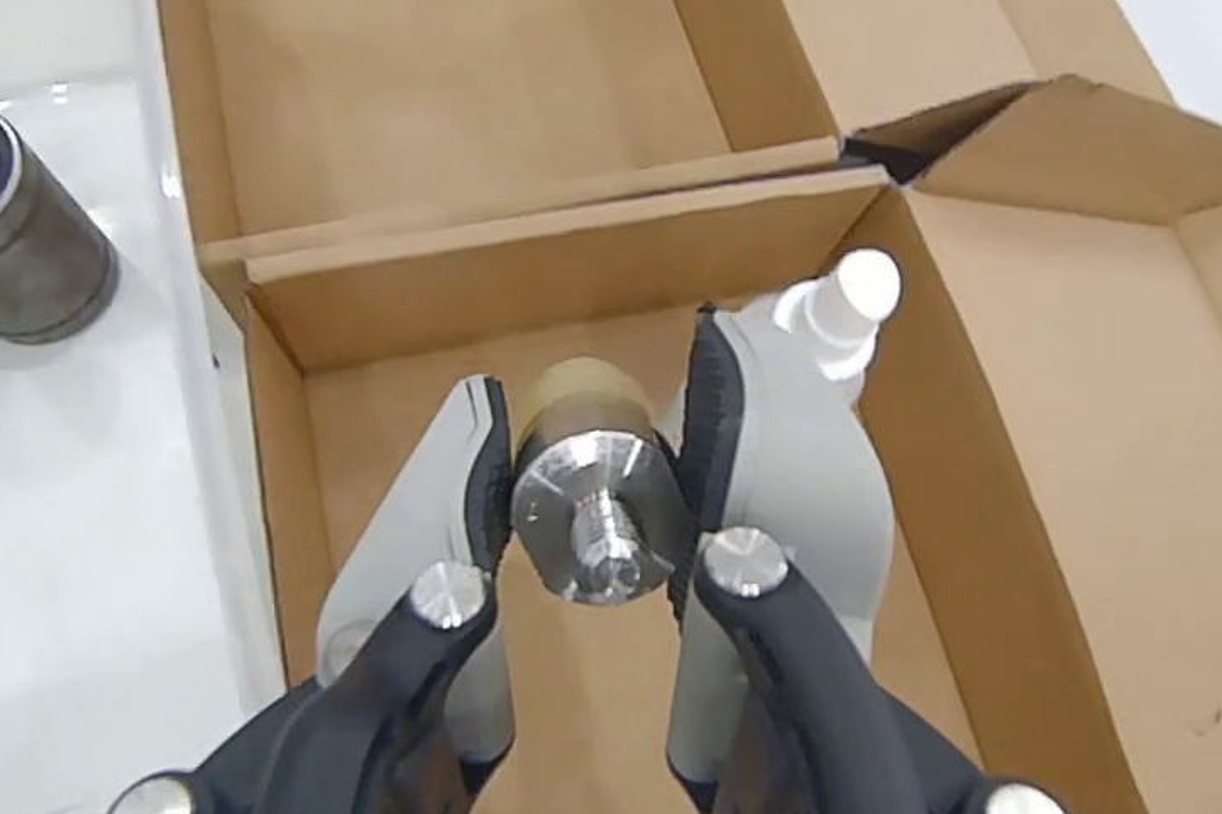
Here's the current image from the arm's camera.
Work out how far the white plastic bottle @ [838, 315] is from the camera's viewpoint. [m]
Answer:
0.177 m
